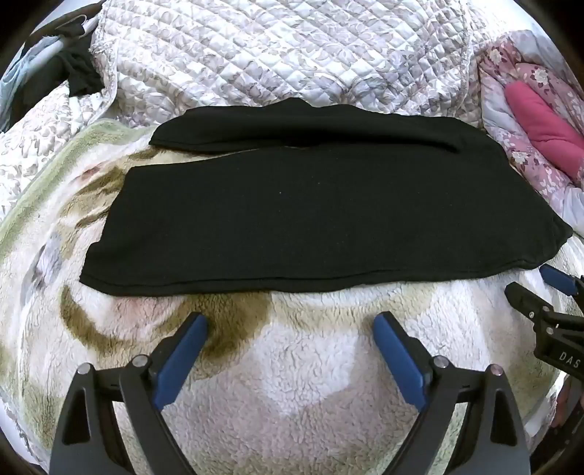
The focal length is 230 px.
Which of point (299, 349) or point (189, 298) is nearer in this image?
point (299, 349)

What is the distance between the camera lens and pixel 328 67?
0.304 metres

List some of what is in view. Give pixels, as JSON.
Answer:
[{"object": "quilted floral cover", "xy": [274, 55]}]

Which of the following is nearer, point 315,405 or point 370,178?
point 315,405

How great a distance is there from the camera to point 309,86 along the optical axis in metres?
0.327

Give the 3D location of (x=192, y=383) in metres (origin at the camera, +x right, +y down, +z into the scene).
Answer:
(-0.048, 0.066, 0.090)

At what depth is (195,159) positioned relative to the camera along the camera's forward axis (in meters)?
0.233

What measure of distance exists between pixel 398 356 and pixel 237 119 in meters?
0.265

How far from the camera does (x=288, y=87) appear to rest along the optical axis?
327 mm

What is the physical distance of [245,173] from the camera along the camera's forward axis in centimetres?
19.0

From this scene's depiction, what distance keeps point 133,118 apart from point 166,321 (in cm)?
46.6

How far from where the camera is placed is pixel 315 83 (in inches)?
12.70

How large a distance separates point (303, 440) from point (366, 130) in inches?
10.83

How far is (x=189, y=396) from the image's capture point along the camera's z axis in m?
0.086

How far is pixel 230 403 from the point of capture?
85 mm

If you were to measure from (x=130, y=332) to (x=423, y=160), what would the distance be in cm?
30.3

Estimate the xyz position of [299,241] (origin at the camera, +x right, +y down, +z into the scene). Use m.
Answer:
(0.007, -0.006, 0.139)
